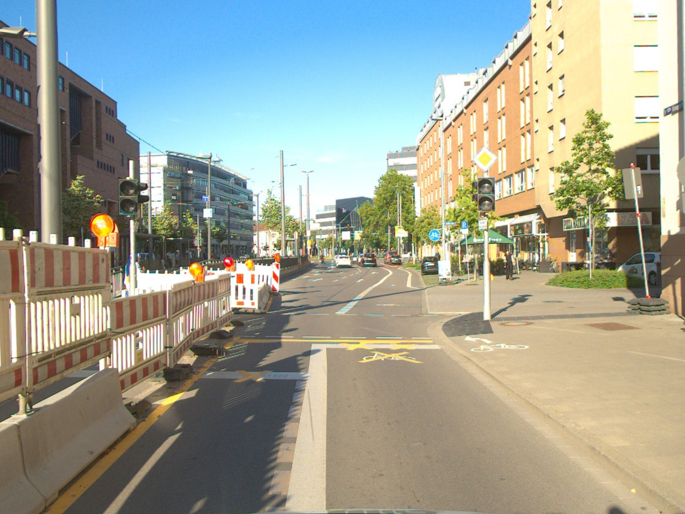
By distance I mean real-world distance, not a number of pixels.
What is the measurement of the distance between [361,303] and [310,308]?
2823 mm

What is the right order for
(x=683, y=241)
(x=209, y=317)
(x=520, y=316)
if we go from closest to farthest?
(x=209, y=317) → (x=683, y=241) → (x=520, y=316)

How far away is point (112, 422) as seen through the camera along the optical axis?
5.62 m

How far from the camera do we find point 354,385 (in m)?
8.16

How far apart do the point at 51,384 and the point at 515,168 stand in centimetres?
5770

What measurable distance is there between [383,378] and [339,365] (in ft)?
3.90

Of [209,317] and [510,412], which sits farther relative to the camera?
[209,317]

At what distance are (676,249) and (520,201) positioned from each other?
44416 mm

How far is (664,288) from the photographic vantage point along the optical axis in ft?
49.3

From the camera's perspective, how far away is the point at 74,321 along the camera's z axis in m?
5.43

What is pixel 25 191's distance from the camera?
66.7m

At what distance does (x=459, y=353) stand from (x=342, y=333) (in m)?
3.24

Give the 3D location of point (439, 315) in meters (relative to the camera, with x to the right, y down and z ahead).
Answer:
(2.50, 1.44, 17.91)

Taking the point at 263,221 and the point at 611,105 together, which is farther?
the point at 263,221

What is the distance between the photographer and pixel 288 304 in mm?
21648

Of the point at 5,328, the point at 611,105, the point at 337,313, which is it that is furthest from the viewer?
the point at 611,105

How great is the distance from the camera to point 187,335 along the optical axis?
9.82 metres

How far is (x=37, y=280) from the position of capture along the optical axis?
4.56 meters

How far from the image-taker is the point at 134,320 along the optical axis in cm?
719

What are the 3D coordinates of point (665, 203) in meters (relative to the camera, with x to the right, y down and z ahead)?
(7.02, -1.12, 15.01)

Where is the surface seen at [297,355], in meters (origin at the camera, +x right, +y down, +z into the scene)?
(-0.69, 1.44, 10.57)

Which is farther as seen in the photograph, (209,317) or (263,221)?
(263,221)

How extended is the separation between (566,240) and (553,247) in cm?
312
